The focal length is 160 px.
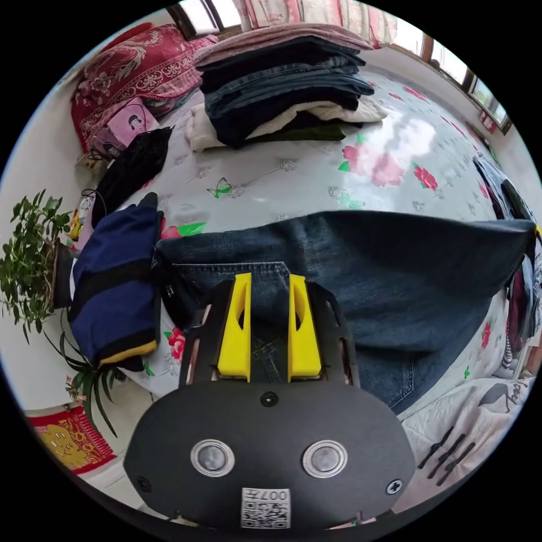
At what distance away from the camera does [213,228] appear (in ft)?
0.911

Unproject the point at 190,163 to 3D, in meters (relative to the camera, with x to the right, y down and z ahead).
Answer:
(-0.216, -0.289, 0.318)

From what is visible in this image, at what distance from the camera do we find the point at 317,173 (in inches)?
10.68

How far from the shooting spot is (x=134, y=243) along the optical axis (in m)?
0.233

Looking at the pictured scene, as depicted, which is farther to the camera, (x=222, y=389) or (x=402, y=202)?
(x=402, y=202)

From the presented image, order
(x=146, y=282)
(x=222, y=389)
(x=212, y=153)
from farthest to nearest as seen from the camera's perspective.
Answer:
1. (x=212, y=153)
2. (x=146, y=282)
3. (x=222, y=389)

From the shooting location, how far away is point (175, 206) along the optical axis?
29.9 centimetres

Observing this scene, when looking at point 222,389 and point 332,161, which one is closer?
point 222,389

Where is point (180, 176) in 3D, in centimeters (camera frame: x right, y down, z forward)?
(-23.4, -24.8, 31.5)

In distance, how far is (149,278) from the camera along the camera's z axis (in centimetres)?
23.6

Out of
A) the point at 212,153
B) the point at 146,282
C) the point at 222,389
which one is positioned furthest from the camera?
the point at 212,153

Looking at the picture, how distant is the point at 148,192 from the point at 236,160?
27.1 centimetres

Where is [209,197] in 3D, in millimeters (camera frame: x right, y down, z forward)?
(-134, -159, 290)

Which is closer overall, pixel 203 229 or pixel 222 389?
pixel 222 389

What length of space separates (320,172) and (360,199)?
0.094 m

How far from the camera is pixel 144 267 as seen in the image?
9.03 inches

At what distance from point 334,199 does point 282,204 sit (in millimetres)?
96

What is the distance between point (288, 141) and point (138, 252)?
39.5 cm

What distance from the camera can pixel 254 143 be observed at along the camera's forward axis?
0.982 ft

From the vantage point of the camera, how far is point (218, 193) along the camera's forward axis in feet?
0.946

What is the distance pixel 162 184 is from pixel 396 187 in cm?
56.7

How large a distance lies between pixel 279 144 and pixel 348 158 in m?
0.159

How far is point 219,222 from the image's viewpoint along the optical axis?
0.278 m
